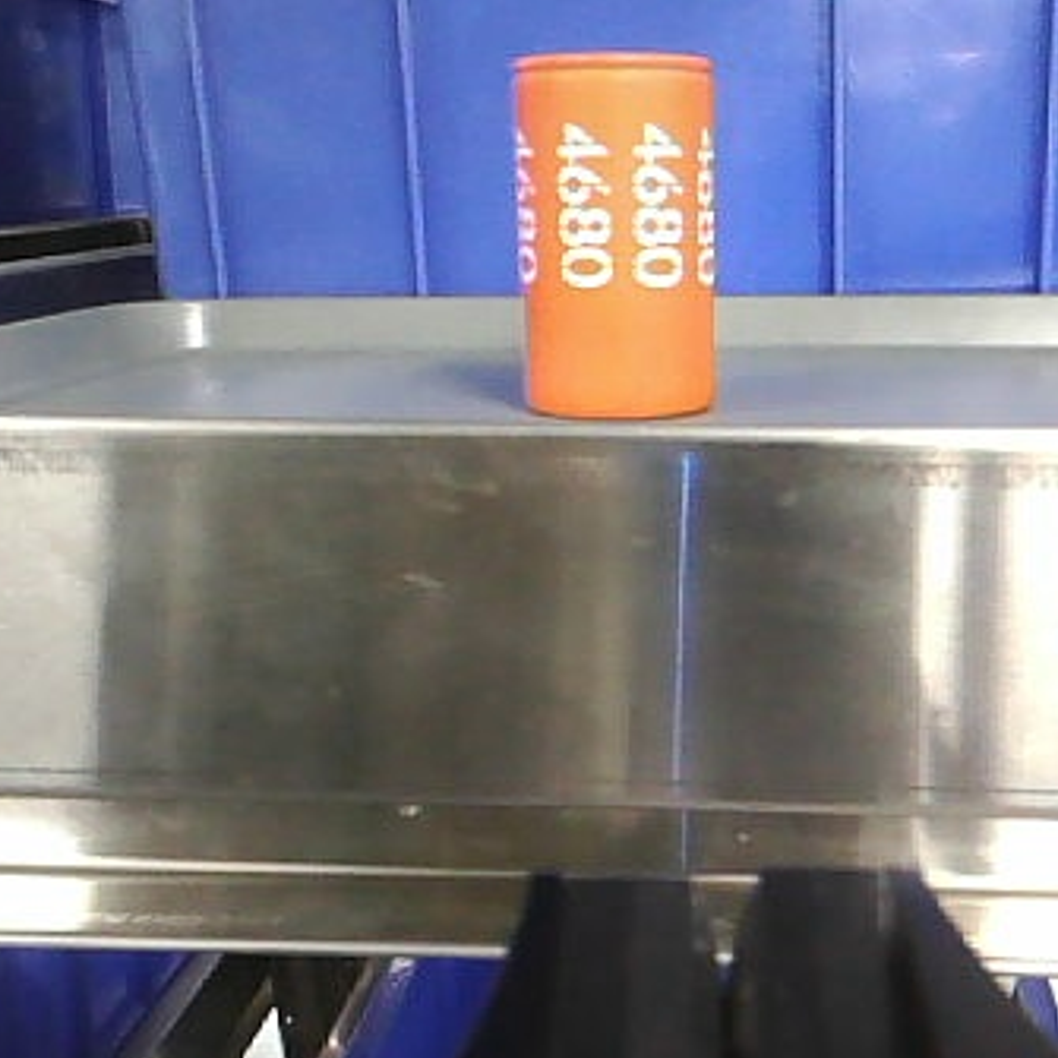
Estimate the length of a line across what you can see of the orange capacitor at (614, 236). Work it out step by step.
True size ≈ 4.6 cm
Edge pixels: (518, 238), (714, 234)
Size in the image = sqrt((714 - 518)^2 + (238 - 234)^2) = 196 px
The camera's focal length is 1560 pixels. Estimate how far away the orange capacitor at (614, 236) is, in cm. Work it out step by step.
Depth = focal length * true size / size in the image = 1560 * 4.6 / 196 = 36.6 cm
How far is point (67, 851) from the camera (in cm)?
28.6
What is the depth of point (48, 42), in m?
0.916
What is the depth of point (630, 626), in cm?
26.8
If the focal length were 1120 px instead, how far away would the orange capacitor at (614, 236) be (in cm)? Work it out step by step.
Depth = focal length * true size / size in the image = 1120 * 4.6 / 196 = 26.3 cm
